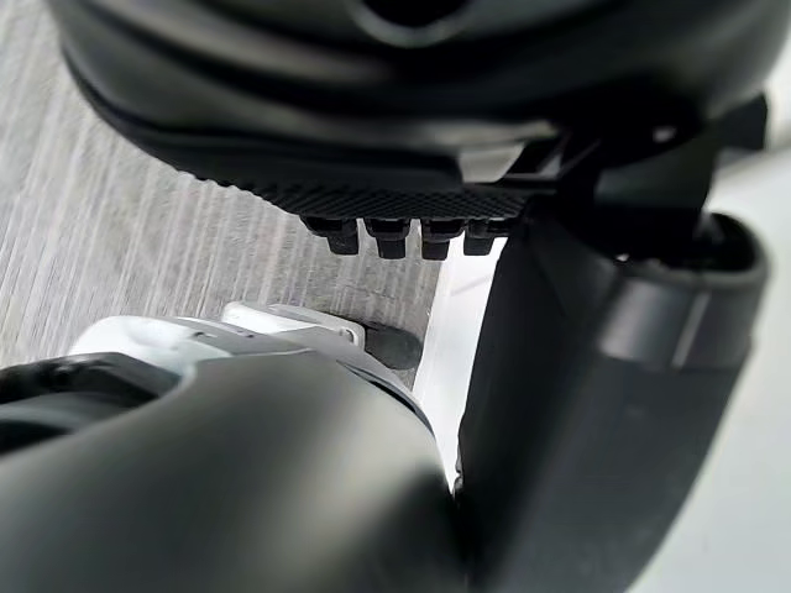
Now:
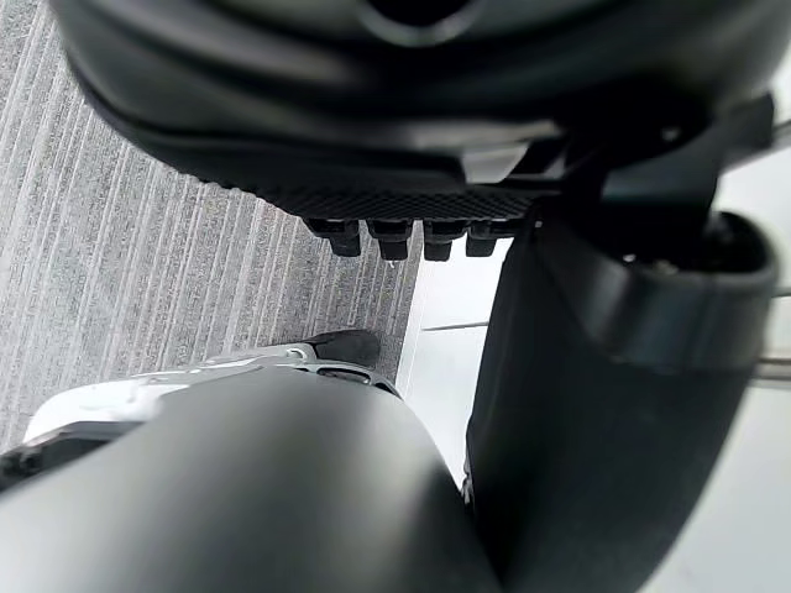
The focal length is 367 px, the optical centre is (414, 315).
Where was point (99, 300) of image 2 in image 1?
[142, 259]
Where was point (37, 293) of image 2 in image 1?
[86, 249]
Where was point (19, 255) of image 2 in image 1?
[69, 213]
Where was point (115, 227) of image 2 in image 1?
[159, 190]
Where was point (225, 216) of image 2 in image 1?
hidden
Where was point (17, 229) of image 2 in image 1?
[69, 188]
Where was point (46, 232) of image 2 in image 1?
[96, 192]
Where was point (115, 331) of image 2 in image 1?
[156, 288]
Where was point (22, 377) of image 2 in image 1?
[68, 328]
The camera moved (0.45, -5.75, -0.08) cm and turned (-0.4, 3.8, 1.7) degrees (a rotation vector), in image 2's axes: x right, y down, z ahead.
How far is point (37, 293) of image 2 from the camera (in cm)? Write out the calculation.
Same point in image 1: (86, 249)
Lens distortion: small
With the camera's turn undone = (86, 249) rotated by (0.4, -3.8, -1.7) degrees = (37, 253)
Disparity in y = 253 - 293 = -40 px
Pixels from centre = 253 - 315 = -62 px
Depth = (focal length * move down - pixels from centre * move ahead) / disparity = (367 * (-5.75) - (-62) * (-0.08)) / (-40) = (-2110.25 - 4.96) / (-40) = -2115.21 / (-40) = 52.9 cm
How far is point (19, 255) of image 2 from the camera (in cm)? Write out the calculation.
Same point in image 1: (69, 213)
Lens distortion: too large to triangulate
Depth ≈ 51.8 cm
